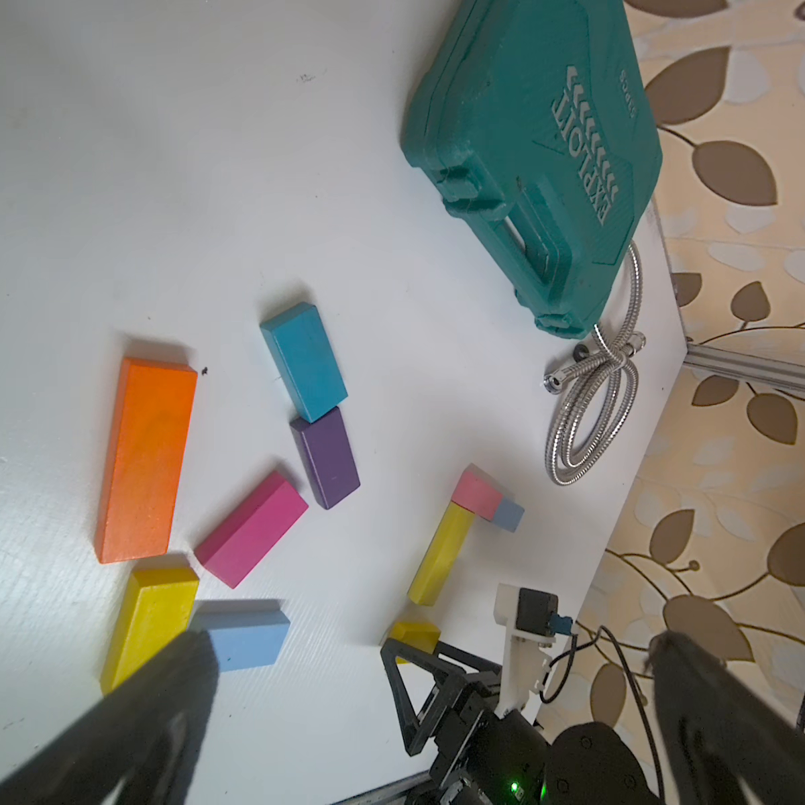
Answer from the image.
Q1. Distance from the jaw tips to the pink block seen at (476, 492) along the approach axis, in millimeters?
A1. 274mm

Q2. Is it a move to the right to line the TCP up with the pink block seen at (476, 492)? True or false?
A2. true

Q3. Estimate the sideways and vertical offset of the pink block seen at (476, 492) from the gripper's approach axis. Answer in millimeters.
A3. right: 39mm; down: 170mm

